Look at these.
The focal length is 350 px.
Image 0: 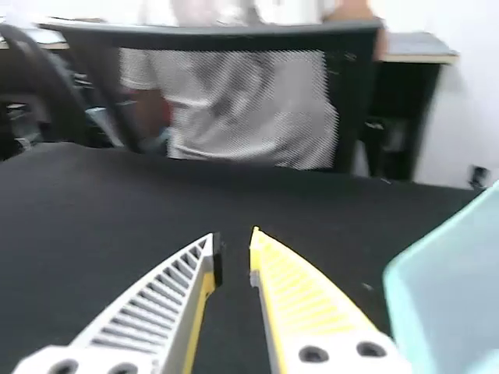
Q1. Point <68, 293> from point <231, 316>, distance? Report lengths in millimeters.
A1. 137mm.

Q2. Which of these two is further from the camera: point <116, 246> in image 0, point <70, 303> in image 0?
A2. Point <116, 246> in image 0.

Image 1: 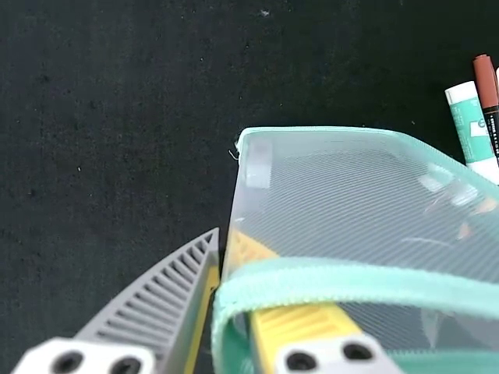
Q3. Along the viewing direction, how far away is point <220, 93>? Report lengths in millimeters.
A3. 277mm.

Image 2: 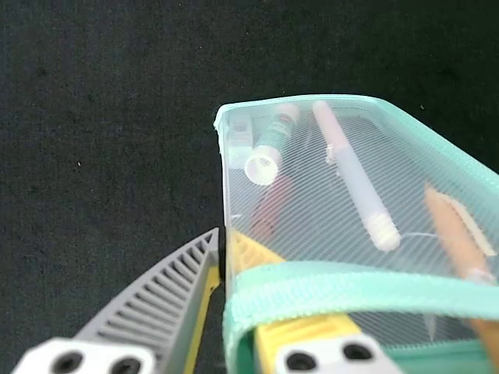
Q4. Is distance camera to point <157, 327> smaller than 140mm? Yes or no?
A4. Yes.

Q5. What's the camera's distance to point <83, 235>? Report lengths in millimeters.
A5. 273mm.

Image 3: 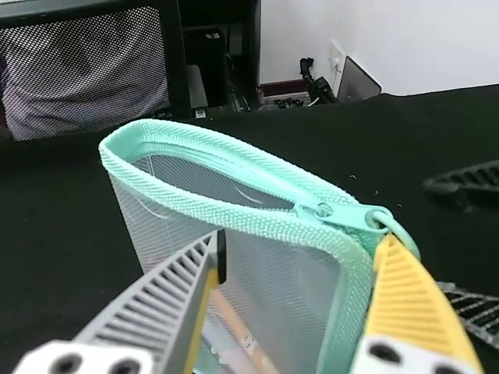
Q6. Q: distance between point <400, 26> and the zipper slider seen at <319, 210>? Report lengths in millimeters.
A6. 1251mm.

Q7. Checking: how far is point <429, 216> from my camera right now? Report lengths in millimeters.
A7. 377mm.

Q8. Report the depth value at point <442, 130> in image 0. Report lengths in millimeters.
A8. 1491mm.

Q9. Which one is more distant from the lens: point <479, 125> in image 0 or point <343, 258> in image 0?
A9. Point <479, 125> in image 0.

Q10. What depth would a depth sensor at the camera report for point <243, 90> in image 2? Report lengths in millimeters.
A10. 267mm.

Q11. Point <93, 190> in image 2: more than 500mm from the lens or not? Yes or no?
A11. No.

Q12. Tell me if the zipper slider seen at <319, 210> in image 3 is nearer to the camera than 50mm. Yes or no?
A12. No.

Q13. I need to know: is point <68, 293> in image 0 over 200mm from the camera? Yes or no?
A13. Yes.

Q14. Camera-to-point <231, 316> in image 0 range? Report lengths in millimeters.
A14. 275mm.

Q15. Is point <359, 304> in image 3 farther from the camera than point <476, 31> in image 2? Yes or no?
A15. No.

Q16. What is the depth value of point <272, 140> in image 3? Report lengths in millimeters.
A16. 463mm.

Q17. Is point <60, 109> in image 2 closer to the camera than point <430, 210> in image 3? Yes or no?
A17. Yes.

